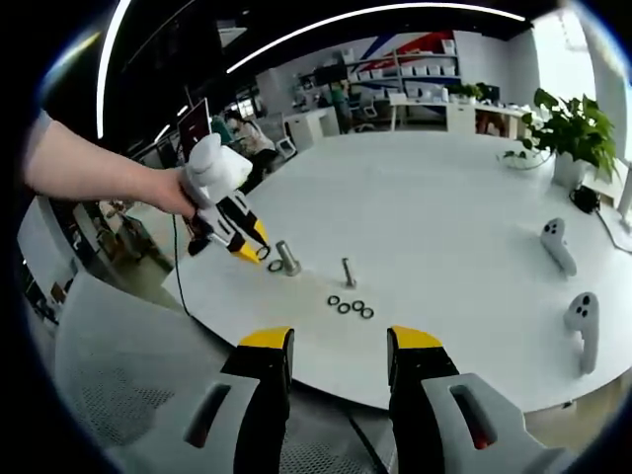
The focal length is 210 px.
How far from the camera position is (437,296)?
271 mm

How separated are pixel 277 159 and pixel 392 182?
2116mm

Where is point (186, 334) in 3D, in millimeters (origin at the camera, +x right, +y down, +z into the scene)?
(-283, 187, 305)

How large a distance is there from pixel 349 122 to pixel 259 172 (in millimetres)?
2628

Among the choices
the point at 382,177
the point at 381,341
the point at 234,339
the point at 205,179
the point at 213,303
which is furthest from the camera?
the point at 382,177

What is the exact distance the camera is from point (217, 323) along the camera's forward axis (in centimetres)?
32.1

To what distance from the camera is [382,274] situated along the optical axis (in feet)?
1.086

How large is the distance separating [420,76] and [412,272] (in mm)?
5286

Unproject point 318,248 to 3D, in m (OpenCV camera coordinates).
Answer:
(-0.025, 0.020, 0.418)

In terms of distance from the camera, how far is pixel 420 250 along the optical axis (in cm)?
34.9

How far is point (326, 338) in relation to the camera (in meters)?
0.267

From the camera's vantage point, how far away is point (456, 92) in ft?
6.966

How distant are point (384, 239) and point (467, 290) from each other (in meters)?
0.184

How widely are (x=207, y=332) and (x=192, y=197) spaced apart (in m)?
0.261

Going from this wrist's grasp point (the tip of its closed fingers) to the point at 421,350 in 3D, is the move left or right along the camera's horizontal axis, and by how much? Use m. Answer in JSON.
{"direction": "right", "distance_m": 0.029}

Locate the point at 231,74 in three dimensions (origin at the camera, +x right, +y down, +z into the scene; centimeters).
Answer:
(-254.6, -419.3, 366.6)

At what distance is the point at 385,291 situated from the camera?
0.304 meters

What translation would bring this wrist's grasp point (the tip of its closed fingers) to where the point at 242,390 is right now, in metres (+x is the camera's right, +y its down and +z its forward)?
(-0.042, -0.003, -0.075)

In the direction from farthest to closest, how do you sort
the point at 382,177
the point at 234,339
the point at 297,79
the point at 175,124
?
1. the point at 297,79
2. the point at 175,124
3. the point at 382,177
4. the point at 234,339

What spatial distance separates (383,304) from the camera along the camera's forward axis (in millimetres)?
288

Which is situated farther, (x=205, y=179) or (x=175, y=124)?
(x=175, y=124)

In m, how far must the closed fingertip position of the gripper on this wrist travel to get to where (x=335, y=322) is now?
0.170

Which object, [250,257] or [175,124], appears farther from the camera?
[175,124]

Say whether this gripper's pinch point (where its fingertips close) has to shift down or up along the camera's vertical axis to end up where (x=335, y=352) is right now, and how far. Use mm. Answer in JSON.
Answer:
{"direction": "down", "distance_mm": 95}

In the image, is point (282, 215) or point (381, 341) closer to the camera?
point (381, 341)

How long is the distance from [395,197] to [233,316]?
448 mm

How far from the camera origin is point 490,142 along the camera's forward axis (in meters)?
0.710
